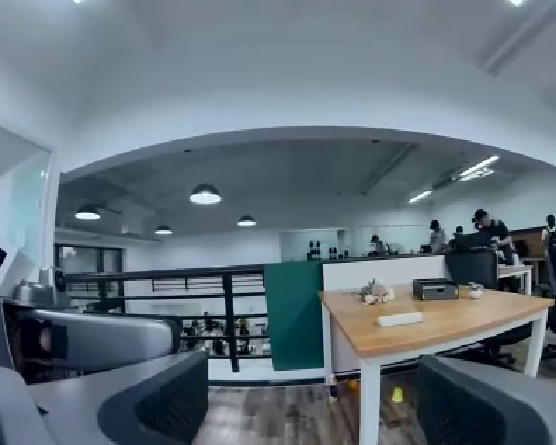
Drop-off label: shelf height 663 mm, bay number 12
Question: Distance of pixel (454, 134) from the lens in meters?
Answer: 1.72

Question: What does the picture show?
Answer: A wide-angle view of an office-like room with a wooden-topped table, a black railing, hanging lamps and several people in the background.

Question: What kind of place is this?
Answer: An indoor office or workspace

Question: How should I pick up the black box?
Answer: Grip it firmly by its opposite sides and lift it straight up so it doesn't knock anything nearby.

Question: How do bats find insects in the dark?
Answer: Many bats use echolocation, making high-pitched calls and listening for the echoes.

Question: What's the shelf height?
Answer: 663 mm

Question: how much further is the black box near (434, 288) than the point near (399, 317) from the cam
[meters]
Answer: 0.23

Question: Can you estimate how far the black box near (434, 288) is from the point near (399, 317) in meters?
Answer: 0.42

